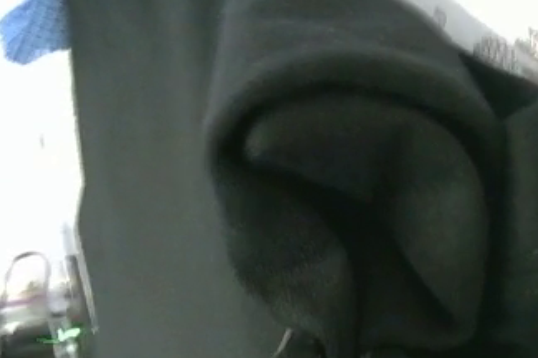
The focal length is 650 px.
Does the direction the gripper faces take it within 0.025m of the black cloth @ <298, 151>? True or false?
false

